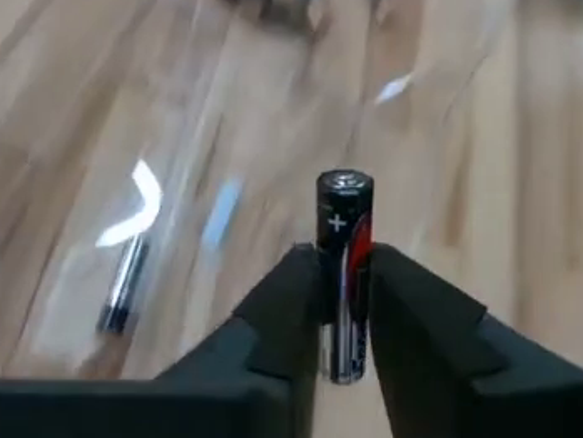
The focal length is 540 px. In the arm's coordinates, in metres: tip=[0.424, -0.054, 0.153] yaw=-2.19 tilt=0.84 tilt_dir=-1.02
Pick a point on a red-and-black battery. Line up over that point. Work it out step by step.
Red-and-black battery: at (344, 273)
Where the gripper would land: (179, 349)
Gap right in the picture: about -0.004 m
Gap up in the picture: about -0.002 m
Picture right, in the arm's axes = (cos(yaw), sin(yaw)) = (cos(-2.19), sin(-2.19)) = (-0.580, -0.814)
Picture up, in the arm's axes = (-sin(yaw), cos(yaw)) = (0.814, -0.580)
Move = gap right * picture right + gap up * picture up = -0.004 * (-0.580, -0.814) + (-0.002) * (0.814, -0.580) = (0.001, 0.004) m
Goal = tip + move = (0.424, -0.054) + (0.001, 0.004) = (0.425, -0.050) m
Length of the move = sqrt(0.001^2 + 0.004^2) = 0.004 m
Lined up already (within 0.02 m)? 0.004 < 0.02, so yes
